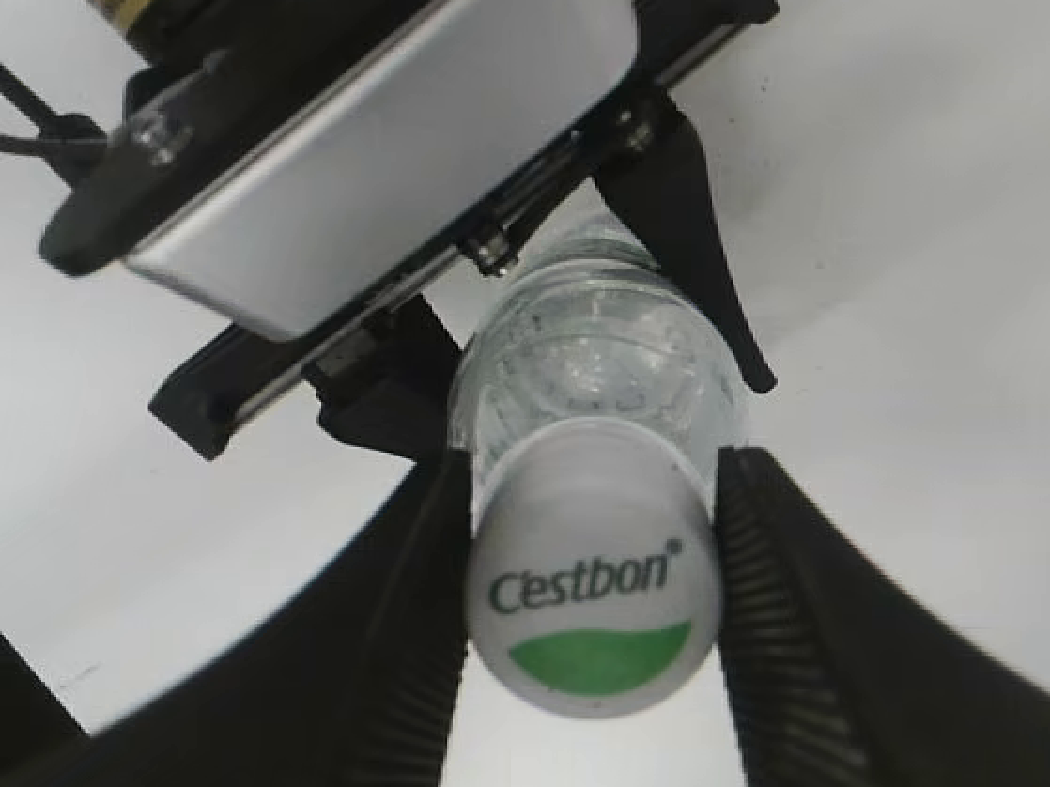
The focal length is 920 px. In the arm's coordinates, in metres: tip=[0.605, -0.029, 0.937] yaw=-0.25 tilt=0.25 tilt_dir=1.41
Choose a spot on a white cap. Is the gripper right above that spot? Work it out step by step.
White cap: at (592, 592)
Where the gripper would land: (597, 517)
Gap right in the picture ≈ 0.000 m
Gap up in the picture ≈ 0.000 m
Picture right, in the arm's axes = (cos(yaw), sin(yaw)) = (cos(-0.25), sin(-0.25)) = (0.969, -0.247)
Picture up, in the arm's axes = (-sin(yaw), cos(yaw)) = (0.247, 0.969)
Move = gap right * picture right + gap up * picture up = 0.000 * (0.969, -0.247) + 0.000 * (0.247, 0.969) = (0.000, 0.000) m
Goal = tip + move = (0.605, -0.029) + (0.000, 0.000) = (0.605, -0.029) m
Length of the move = sqrt(0.000^2 + 0.000^2) = 0.000 m
Lined up (within 0.02 m)? 0.000 < 0.02, so yes
